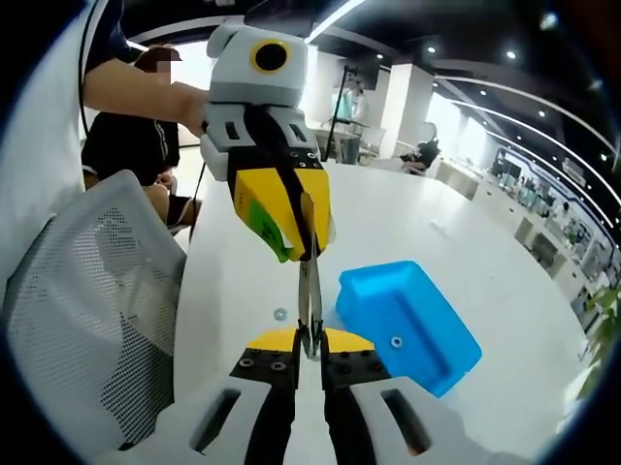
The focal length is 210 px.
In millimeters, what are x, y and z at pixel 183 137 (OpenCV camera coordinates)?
(-2664, -2088, 3289)

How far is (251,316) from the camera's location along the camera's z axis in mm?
215

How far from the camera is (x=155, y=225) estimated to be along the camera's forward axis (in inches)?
8.73

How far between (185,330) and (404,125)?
176.18 inches

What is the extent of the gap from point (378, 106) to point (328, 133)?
2.46 m

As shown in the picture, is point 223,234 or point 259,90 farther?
point 223,234

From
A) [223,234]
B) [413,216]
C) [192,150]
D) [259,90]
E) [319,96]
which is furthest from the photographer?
[192,150]

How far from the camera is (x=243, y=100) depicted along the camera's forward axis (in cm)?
12.3

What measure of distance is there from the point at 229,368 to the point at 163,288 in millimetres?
142

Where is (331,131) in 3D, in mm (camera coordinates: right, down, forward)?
(184, -1015, 1773)

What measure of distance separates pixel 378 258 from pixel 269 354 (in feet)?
0.97

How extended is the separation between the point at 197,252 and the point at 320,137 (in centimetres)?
224.1

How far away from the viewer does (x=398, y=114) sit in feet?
10.84

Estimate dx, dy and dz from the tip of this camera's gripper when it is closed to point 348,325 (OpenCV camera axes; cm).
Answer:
(3.7, 3.7, 8.8)

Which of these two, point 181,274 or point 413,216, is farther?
point 413,216

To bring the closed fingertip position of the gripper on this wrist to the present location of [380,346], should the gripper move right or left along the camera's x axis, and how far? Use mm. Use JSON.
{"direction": "right", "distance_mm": 74}

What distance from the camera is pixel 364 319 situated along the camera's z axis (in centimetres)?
18.3

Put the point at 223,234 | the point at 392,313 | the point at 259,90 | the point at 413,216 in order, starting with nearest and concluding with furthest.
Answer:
the point at 259,90 → the point at 392,313 → the point at 223,234 → the point at 413,216

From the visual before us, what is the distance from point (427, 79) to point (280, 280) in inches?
193.84

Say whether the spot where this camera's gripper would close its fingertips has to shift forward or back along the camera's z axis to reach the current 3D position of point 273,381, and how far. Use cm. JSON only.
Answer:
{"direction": "back", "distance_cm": 6.5}

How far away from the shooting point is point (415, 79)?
9.292 feet

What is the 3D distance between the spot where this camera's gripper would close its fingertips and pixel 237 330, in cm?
11.7

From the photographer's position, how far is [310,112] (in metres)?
3.11

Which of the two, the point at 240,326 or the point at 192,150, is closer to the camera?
the point at 240,326

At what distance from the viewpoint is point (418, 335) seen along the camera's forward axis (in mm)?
217

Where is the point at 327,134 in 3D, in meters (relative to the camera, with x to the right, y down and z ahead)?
(0.172, -1.158, 2.094)

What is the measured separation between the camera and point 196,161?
9.192 ft
